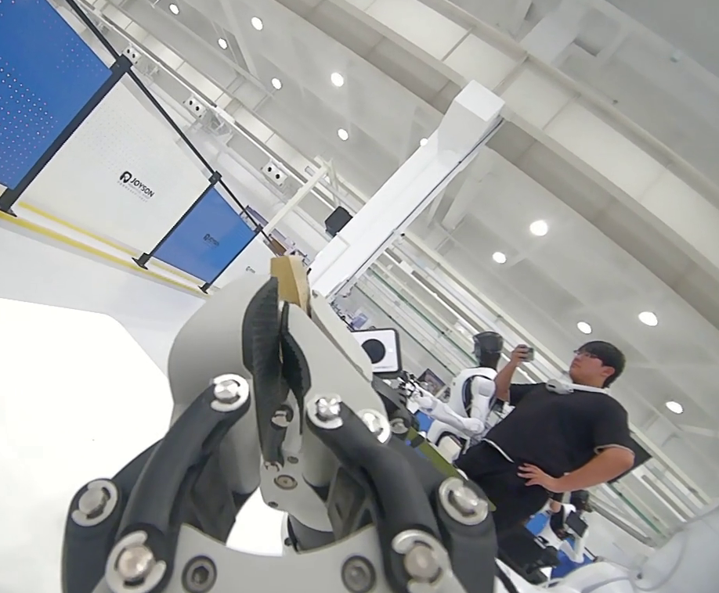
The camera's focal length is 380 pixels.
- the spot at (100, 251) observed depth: 2.63 meters
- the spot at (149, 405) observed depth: 0.50 meters
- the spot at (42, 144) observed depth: 1.86 meters
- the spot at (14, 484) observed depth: 0.25 meters
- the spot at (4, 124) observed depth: 1.62 meters
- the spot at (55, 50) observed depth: 1.63 meters
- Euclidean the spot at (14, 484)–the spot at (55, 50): 2.33 meters
